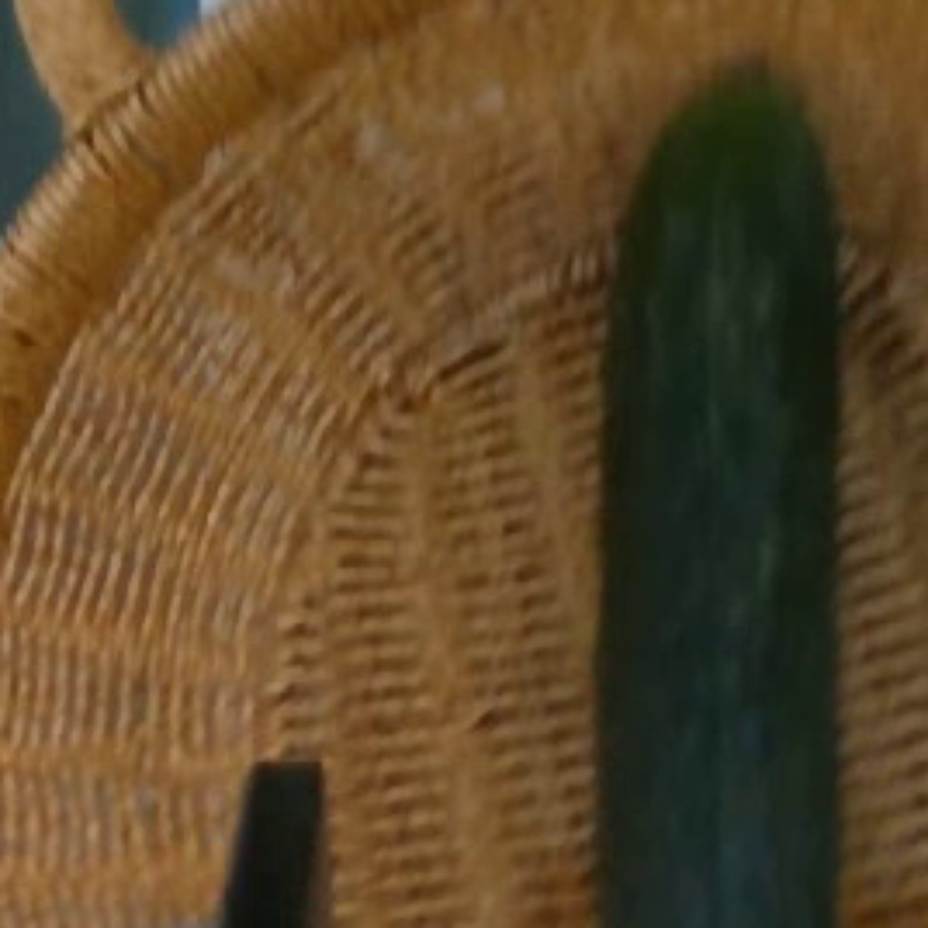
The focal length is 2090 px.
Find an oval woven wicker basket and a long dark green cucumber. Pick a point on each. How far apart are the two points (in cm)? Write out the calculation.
Oval woven wicker basket: pixel (223, 663), depth ≈ 39.7 cm
Long dark green cucumber: pixel (725, 631), depth ≈ 32.0 cm
Offset across the image ≈ 8.4 cm
Depth offset = 39.7 - 32.0 = 7.7 cm
Distance = √(offset across the image² + depth offset²) = √(8.4² + 7.7²) = 11.4 cm
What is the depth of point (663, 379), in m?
0.333
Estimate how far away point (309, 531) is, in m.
0.400
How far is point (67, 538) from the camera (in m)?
0.389
